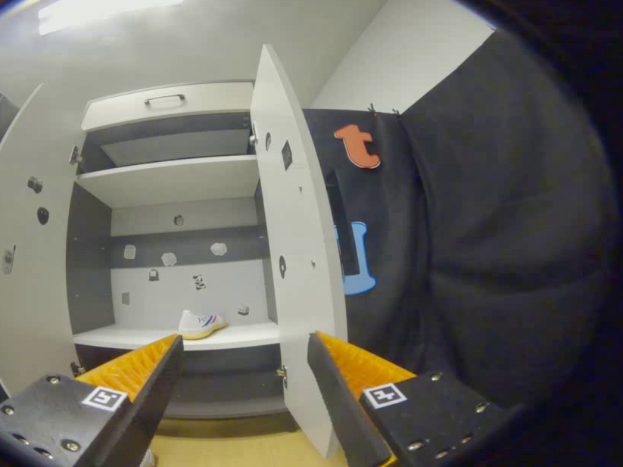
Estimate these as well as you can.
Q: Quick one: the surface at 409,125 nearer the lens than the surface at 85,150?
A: No
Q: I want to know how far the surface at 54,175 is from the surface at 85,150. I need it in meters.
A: 0.185
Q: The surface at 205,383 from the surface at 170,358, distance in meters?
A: 0.584
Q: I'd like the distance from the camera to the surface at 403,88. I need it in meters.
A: 1.249
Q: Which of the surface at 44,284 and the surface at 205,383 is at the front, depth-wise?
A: surface at 44,284
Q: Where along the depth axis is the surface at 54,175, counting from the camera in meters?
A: 0.271
